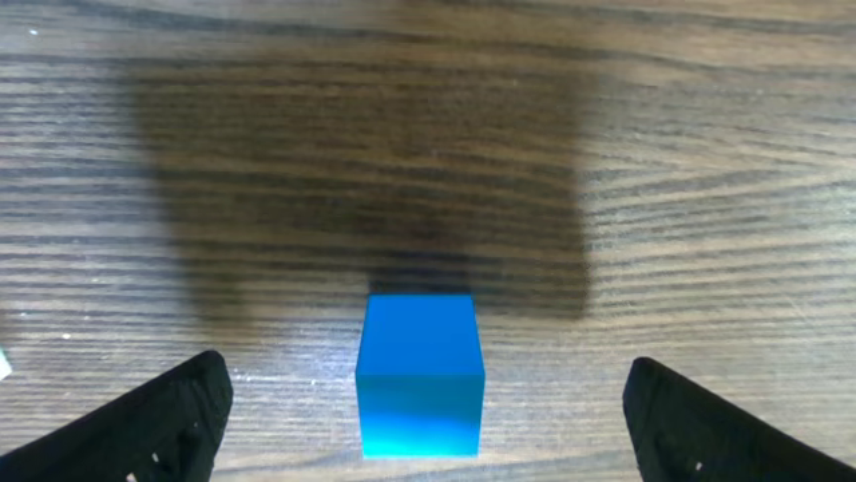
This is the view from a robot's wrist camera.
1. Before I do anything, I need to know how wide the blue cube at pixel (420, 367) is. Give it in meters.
roughly 0.025 m
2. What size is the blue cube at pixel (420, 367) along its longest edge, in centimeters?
roughly 3.6 cm
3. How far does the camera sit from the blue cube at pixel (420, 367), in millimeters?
roughly 87 mm
